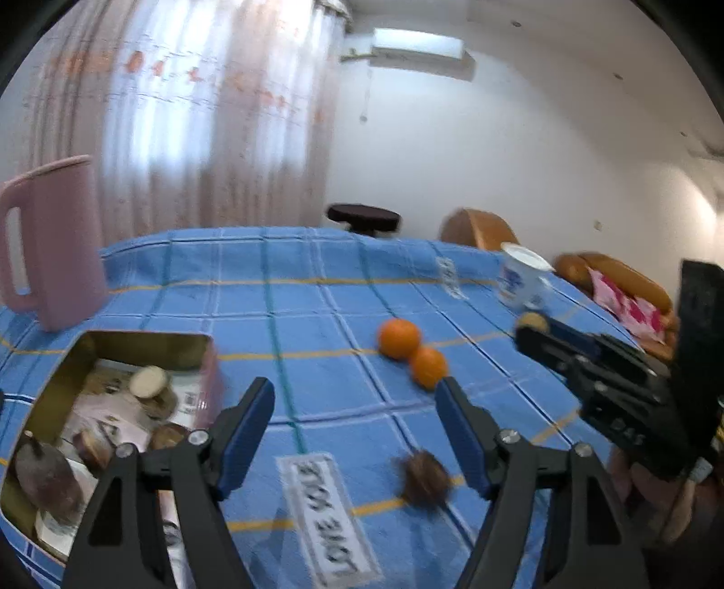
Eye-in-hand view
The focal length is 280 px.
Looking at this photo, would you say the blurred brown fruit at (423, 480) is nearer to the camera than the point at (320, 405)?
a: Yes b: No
a: Yes
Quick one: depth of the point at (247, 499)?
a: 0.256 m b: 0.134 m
b: 0.134 m
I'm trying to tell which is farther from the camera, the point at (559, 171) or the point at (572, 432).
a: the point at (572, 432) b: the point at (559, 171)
b: the point at (559, 171)
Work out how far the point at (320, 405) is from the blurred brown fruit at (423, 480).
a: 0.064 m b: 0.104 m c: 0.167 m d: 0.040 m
b: 0.104 m
